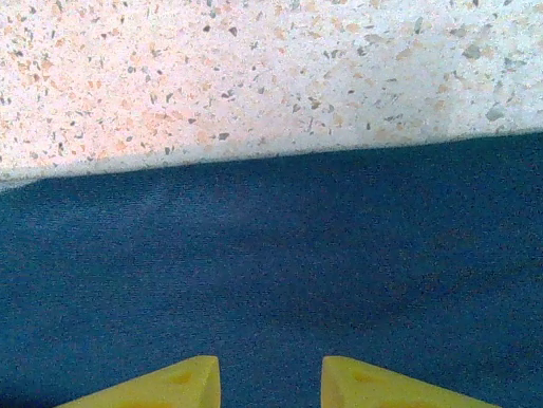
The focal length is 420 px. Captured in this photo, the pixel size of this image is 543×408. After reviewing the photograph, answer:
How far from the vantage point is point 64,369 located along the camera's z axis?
17.4 centimetres

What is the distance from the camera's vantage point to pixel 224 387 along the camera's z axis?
156 mm

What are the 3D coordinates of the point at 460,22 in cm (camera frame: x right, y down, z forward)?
(4.8, -4.6, 10.8)

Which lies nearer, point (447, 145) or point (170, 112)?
point (447, 145)

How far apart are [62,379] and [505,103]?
0.645 feet

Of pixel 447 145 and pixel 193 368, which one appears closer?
pixel 193 368

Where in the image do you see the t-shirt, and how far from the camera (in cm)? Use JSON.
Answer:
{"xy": [293, 249], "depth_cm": 13.4}

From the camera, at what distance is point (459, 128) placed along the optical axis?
0.376 feet

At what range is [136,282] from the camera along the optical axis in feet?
0.503

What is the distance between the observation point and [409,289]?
0.127 metres

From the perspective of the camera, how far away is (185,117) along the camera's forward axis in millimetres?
135

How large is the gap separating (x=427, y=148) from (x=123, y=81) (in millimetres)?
98

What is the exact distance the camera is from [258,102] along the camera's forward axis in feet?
0.417

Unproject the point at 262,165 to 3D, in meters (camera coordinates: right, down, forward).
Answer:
(-0.003, -0.012, 0.129)

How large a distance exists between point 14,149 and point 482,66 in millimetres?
161

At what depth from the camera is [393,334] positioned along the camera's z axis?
0.132 meters

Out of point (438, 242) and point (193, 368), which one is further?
point (438, 242)

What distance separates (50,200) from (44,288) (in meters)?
0.040
